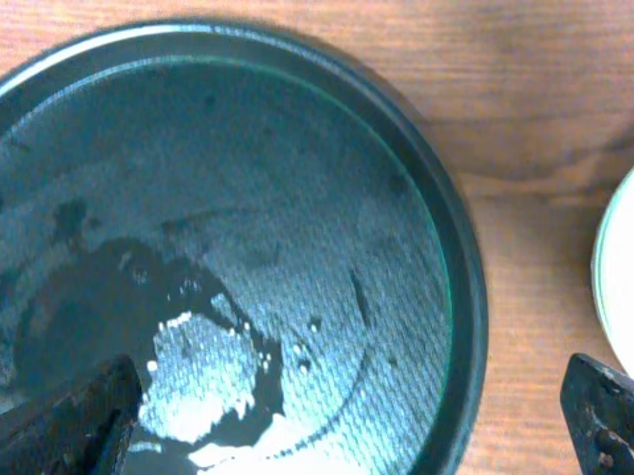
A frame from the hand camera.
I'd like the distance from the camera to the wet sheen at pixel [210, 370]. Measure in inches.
10.4
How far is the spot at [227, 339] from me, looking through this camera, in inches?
10.4
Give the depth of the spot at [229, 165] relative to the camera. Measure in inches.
10.8
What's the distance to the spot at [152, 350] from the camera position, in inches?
10.6
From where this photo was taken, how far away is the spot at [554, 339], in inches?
9.8
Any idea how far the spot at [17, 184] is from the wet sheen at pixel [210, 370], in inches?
6.8
